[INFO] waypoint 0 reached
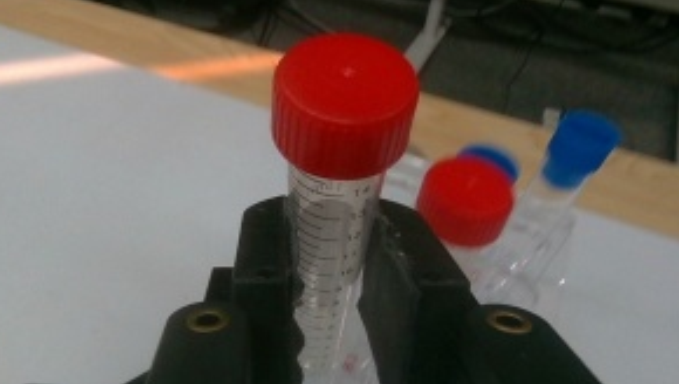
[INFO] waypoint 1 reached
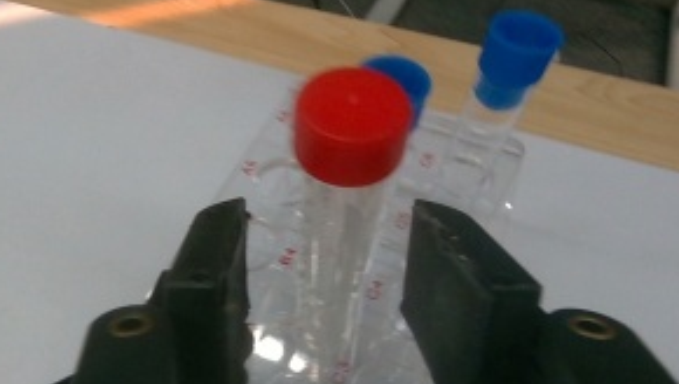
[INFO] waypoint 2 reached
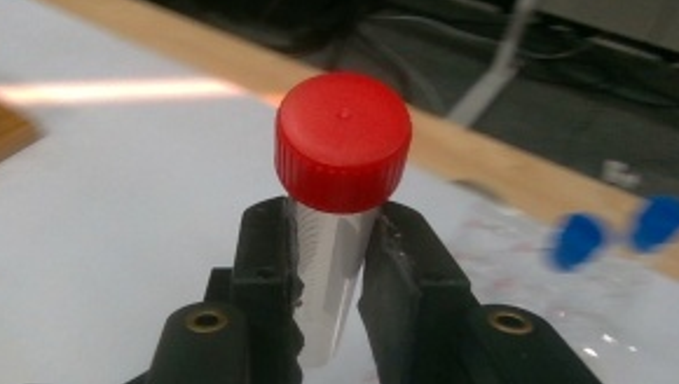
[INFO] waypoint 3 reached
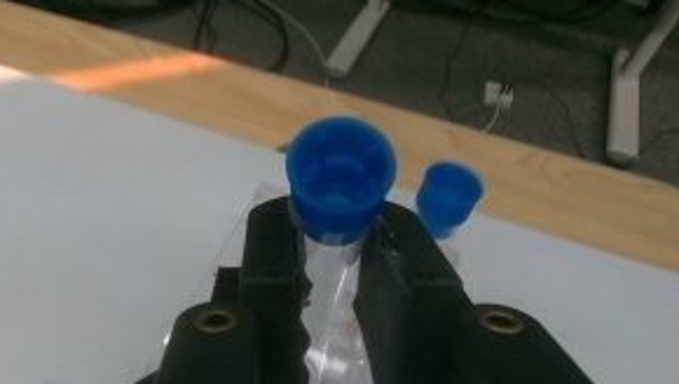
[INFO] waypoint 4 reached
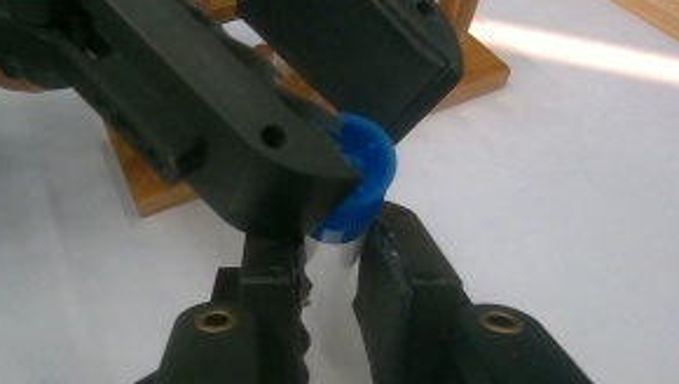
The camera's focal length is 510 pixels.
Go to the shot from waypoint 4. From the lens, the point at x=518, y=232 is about 26.9 centimetres away.
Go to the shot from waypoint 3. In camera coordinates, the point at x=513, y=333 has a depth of 6.7 centimetres.
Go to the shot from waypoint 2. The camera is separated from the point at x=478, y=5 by 212.7 centimetres.
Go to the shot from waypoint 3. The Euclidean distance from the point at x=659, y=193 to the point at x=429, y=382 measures 34.7 centimetres.
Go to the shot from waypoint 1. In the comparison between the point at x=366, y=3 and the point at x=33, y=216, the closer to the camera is the point at x=33, y=216.
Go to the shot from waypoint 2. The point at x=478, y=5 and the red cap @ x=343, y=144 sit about 225.5 centimetres from each other.
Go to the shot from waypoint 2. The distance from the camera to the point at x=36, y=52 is 44.0 centimetres.
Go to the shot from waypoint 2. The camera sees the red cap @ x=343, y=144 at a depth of 6.3 centimetres.
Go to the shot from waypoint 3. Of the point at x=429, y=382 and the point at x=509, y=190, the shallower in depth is the point at x=429, y=382.
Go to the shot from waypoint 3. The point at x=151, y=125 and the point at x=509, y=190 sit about 23.4 centimetres from each other.
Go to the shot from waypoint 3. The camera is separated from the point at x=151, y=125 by 31.3 centimetres.
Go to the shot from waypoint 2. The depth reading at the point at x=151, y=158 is 35.8 centimetres.
